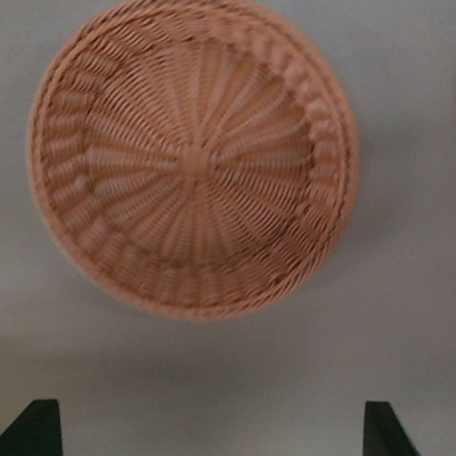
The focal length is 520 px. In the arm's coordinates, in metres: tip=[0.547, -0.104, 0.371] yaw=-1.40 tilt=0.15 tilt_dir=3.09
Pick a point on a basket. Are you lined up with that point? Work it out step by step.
Basket: at (193, 156)
Going straight down, the gripper lands at: (252, 183)
Error right in the picture: about -0.056 m
Error up in the picture: about 0.027 m
Picture right, in the arm's axes = (cos(yaw), sin(yaw)) = (cos(-1.40), sin(-1.40)) = (0.170, -0.985)
Picture up, in the arm's axes = (-sin(yaw), cos(yaw)) = (0.985, 0.170)
Move = error right * picture right + error up * picture up = -0.056 * (0.170, -0.985) + 0.027 * (0.985, 0.170) = (0.017, 0.060) m
Goal = tip + move = (0.547, -0.104) + (0.017, 0.060) = (0.564, -0.044) m
Distance to move = sqrt(0.017^2 + 0.060^2) = 0.062 m
Lined up (within 0.02 m)? 0.062 >= 0.02, so no
